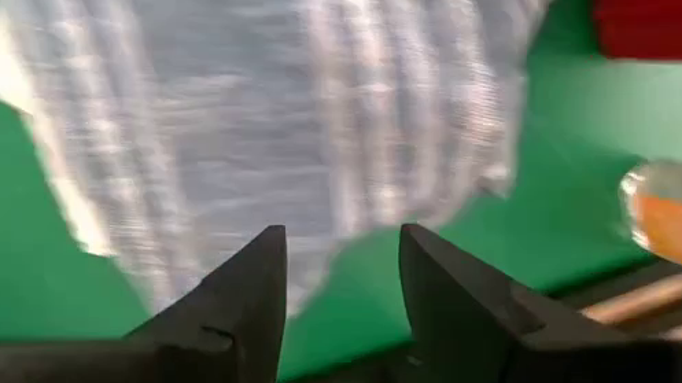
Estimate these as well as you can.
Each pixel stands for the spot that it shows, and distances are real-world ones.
How far would I have to move to get from the point at (482, 282) to the point at (291, 55) in a straight line? A rough figure will do. approx. 0.11 m
How far does the point at (649, 162) sit from the point at (400, 194)? A rough figure will do. approx. 0.30 m
What distance is the point at (649, 162) from the camera at? A rough figure will do. approx. 0.39 m
Compute the depth of the point at (161, 269) in camera coordinates. A rough figure will do. approx. 0.19 m
Measure how far the point at (161, 269) and the point at (269, 132) are from each other. A rough figure will do. approx. 0.08 m
